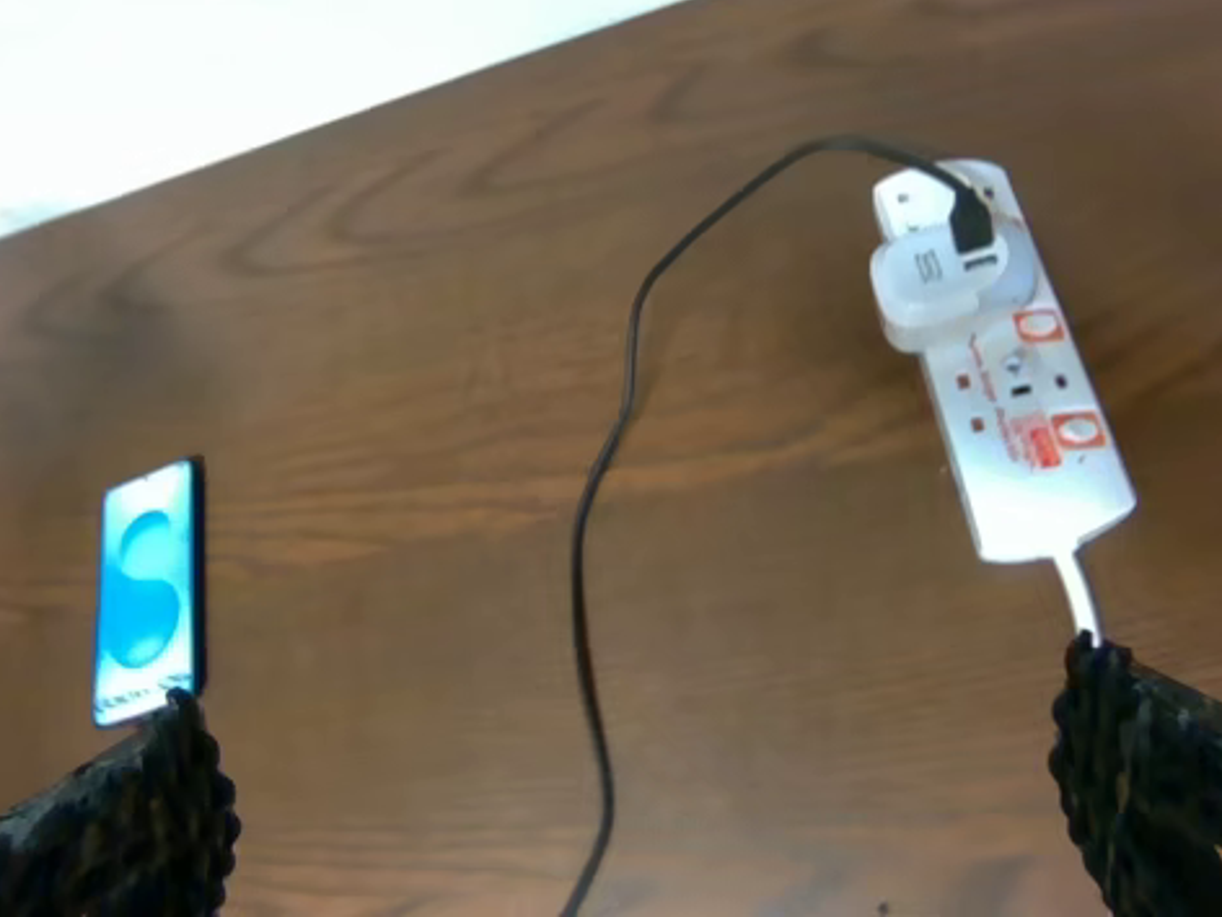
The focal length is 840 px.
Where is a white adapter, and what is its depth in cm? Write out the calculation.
Position in the image: (966, 304)
Edges: (944, 428), (1083, 370)
Size in pixels = √((1083 - 944)² + (428 - 370)²) = 151 px
Real size ≈ 6.6 cm
Depth = focal length × real size / size in pixels = 840 × 6.6 / 151 = 36.7 cm
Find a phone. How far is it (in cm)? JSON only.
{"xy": [148, 617], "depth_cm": 50.6}
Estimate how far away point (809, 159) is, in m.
0.487
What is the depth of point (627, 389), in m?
0.463
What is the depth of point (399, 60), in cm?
59.5
